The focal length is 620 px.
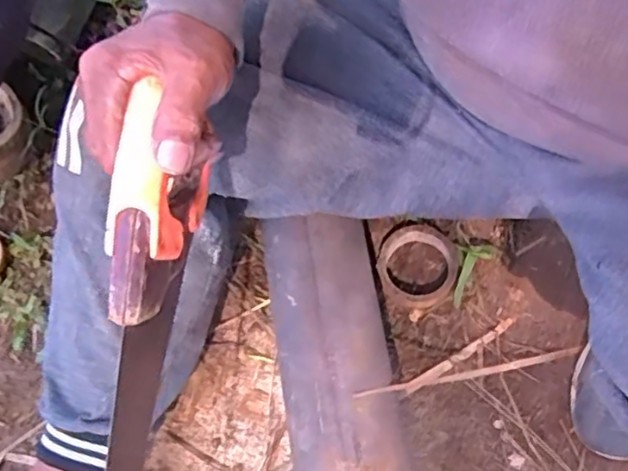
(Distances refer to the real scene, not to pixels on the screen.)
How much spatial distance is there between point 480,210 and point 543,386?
222 millimetres

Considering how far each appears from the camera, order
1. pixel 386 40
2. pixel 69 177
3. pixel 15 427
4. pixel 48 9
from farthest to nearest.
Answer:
pixel 48 9 → pixel 15 427 → pixel 69 177 → pixel 386 40

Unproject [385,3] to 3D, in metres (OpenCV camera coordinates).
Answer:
(0.059, -0.179, 0.497)

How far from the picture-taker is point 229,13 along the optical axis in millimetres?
417

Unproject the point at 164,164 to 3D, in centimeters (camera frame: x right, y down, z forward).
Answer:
(-7.9, -3.8, 36.4)

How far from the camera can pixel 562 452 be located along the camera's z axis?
1.914 ft

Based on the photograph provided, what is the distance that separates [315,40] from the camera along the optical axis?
0.493 metres

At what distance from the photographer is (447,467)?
1.987 feet

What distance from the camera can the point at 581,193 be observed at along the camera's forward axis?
0.392 m

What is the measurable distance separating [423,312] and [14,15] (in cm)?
45.5

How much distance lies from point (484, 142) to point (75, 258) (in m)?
0.344

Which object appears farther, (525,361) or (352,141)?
(525,361)

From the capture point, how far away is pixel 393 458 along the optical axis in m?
0.479

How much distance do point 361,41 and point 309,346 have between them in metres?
0.246

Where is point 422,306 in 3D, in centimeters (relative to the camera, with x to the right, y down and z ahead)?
(11.7, 7.6, 64.7)

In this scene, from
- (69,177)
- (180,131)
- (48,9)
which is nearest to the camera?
(180,131)

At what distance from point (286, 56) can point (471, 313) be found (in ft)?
1.072

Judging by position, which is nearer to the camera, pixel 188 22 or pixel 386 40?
pixel 188 22

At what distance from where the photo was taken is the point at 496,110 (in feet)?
1.296

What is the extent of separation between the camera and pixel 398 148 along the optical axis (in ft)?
1.625

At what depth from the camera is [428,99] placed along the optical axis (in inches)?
19.04

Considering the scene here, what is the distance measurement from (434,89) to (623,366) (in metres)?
0.262

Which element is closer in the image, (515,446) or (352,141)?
(352,141)
